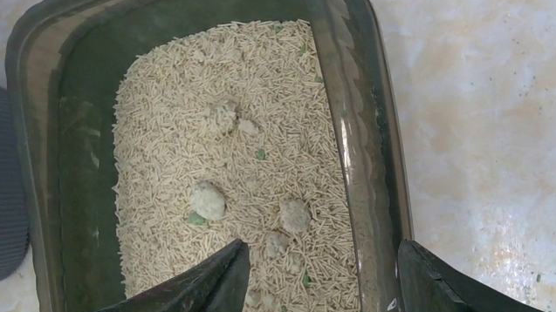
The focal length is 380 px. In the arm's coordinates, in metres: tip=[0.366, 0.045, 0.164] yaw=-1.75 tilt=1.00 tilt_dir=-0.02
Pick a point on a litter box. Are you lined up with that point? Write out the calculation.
Litter box: pixel (81, 35)
Where the gripper would land if lowered straight down: (354, 244)
Error right in the image ≈ -0.192 m
Error up in the image ≈ 0.144 m
Image right, in the arm's axes = (cos(yaw), sin(yaw)) = (cos(-1.75), sin(-1.75)) = (-0.178, -0.984)
Image up, in the arm's axes = (-sin(yaw), cos(yaw)) = (0.984, -0.178)
Move = error right × image right + error up × image up = -0.192 × (-0.178, -0.984) + 0.144 × (0.984, -0.178) = (0.176, 0.163) m
Goal = tip + move = (0.366, 0.045) + (0.176, 0.163) = (0.542, 0.208) m
Length of the move = √(0.176² + 0.163²) = 0.240 m
Lined up (within 0.02 m)? 0.240 ≥ 0.02, so no
